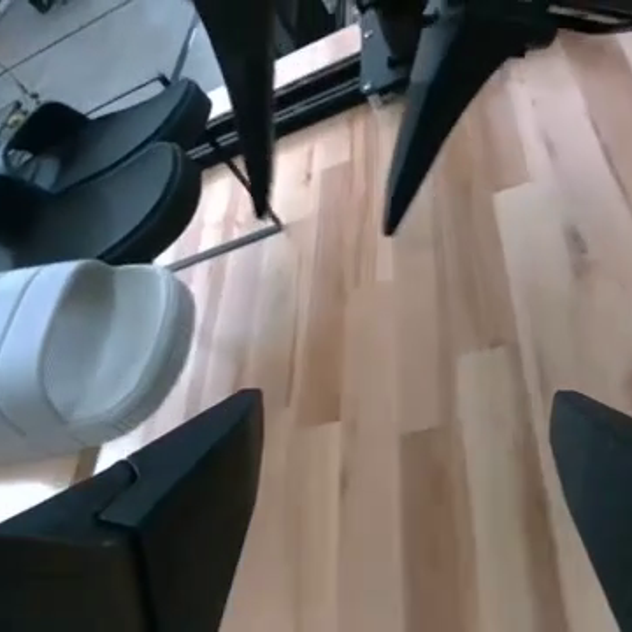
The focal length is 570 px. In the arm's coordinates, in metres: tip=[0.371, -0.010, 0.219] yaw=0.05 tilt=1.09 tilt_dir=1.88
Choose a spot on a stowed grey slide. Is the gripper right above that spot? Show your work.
Stowed grey slide: pixel (48, 359)
Spot straight below the gripper: below the image
Offset right in the image ~ -0.196 m
Offset up in the image ~ 0.098 m
Image right, in the arm's axes = (cos(yaw), sin(yaw)) = (cos(0.05), sin(0.05)) = (0.999, 0.050)
Image up, in the arm's axes = (-sin(yaw), cos(yaw)) = (-0.050, 0.999)
Move = offset right * image right + offset up * image up = -0.196 * (0.999, 0.050) + 0.098 * (-0.050, 0.999) = (-0.201, 0.088) m
Target = tip + move = (0.371, -0.010) + (-0.201, 0.088) = (0.170, 0.078) m
Distance to move = sqrt((-0.201)**2 + 0.088**2) = 0.219 m
Lined up (within 0.02 m)? 0.219 >= 0.02, so no
